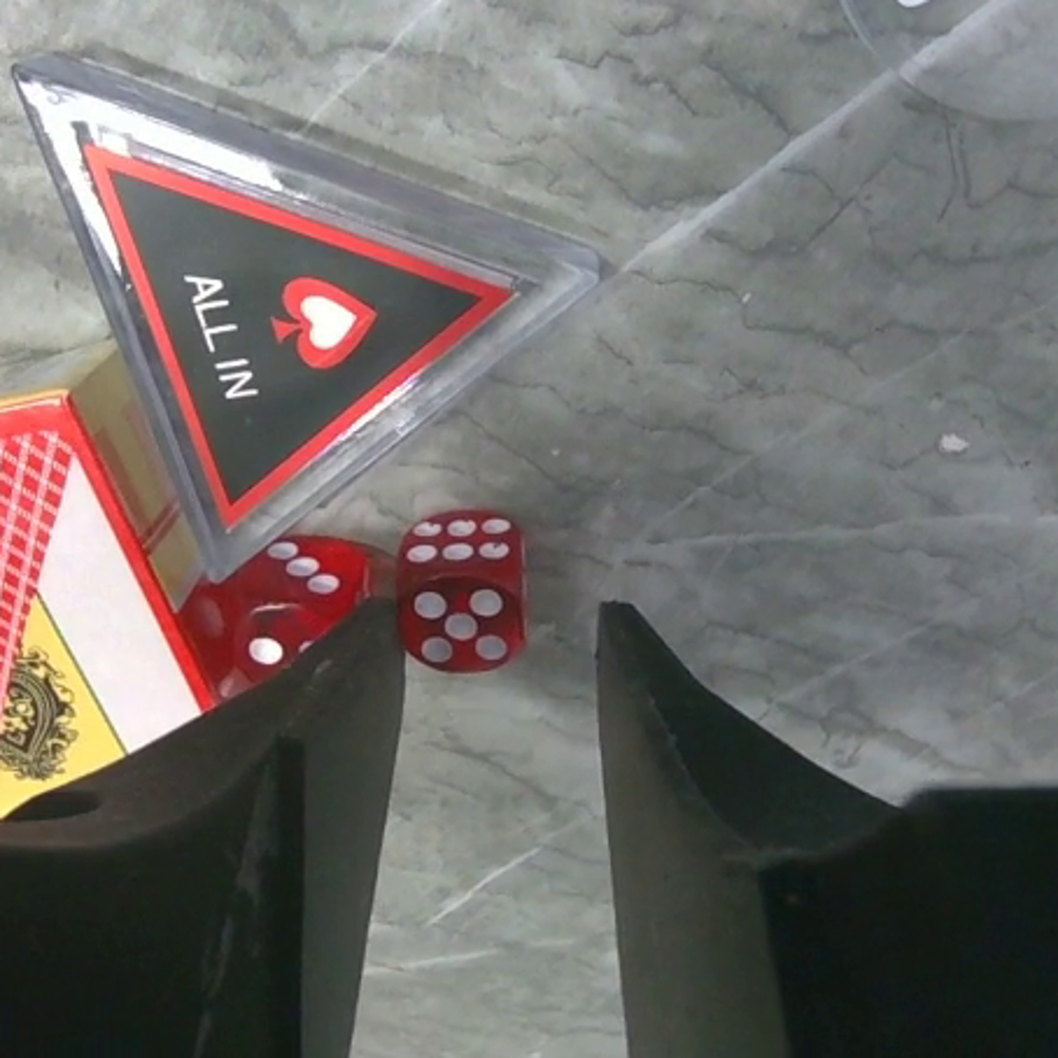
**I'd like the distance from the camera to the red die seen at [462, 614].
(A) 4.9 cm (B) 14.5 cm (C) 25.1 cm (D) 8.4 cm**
(B)

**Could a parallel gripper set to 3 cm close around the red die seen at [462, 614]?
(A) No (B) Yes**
(B)

